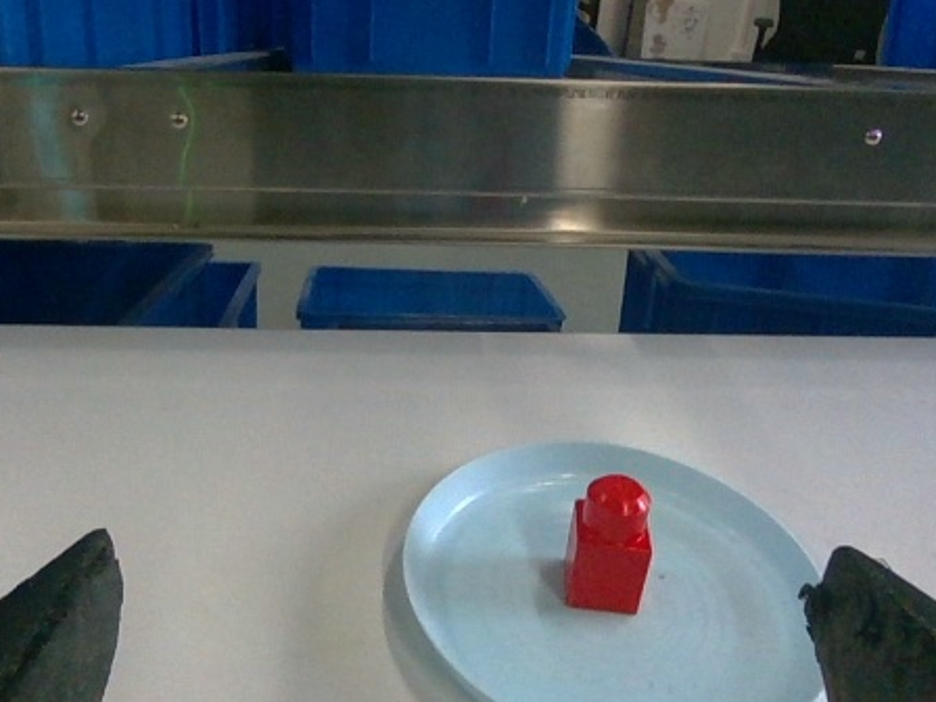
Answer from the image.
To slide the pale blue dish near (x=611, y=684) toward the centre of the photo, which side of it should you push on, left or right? Right.
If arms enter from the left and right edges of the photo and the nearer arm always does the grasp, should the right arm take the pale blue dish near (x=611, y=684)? Yes.
